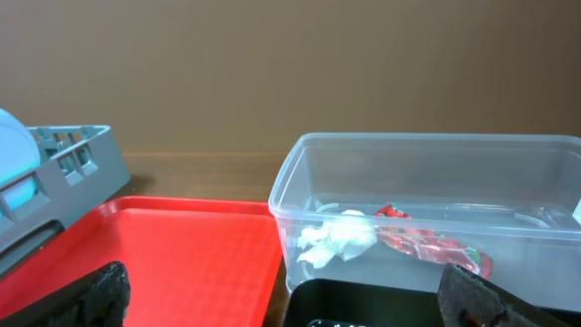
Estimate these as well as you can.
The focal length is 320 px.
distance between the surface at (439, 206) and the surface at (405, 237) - 20 cm
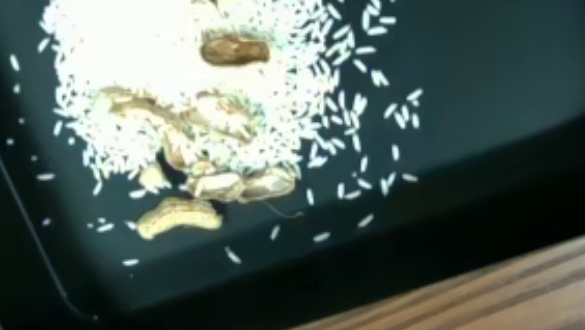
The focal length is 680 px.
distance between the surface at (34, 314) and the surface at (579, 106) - 22 cm
